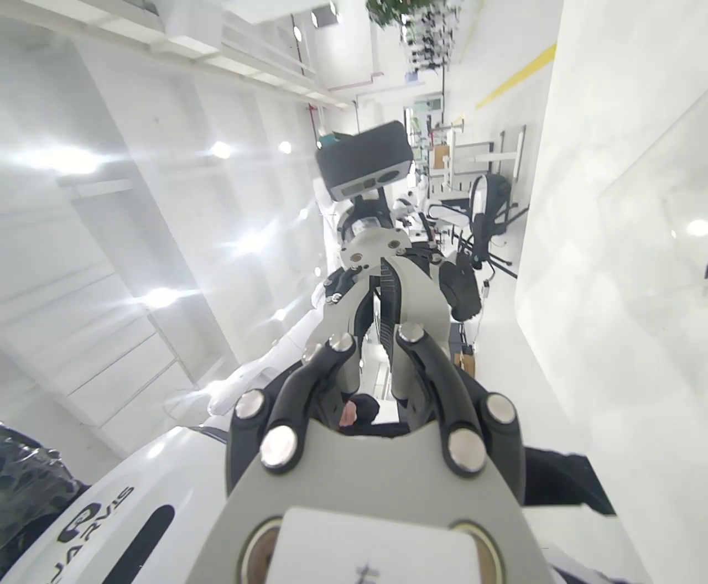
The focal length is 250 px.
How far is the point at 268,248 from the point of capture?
5.391 meters

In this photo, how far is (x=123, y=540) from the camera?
0.257 m

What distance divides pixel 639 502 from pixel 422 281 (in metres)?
0.288

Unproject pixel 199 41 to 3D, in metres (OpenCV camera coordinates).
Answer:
(-2.648, -3.490, 3.703)

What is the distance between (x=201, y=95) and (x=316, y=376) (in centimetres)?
604.2

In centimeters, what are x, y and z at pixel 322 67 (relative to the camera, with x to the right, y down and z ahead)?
(-132.2, -517.5, 618.5)

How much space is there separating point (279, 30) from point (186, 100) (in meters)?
2.829

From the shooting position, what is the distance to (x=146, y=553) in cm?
25.8

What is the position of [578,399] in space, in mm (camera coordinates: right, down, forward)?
(242, 150, 293)

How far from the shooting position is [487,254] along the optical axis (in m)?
2.280

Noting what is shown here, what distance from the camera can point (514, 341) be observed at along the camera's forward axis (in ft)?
8.199

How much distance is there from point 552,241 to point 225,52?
5.961 m

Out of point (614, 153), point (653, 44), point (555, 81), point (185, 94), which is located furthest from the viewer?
point (185, 94)

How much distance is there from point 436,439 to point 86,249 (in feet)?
17.030

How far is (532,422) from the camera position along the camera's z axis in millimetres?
2039

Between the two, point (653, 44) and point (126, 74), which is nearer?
point (653, 44)

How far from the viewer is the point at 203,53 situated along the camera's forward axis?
13.318ft

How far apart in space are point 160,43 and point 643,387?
20.002 feet

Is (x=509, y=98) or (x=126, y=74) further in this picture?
(x=126, y=74)

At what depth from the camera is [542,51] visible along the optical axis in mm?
1964

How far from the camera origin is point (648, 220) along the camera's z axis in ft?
0.659

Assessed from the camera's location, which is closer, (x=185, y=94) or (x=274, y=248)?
(x=185, y=94)

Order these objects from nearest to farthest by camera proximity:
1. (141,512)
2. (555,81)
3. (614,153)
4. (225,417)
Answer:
(614,153), (141,512), (555,81), (225,417)
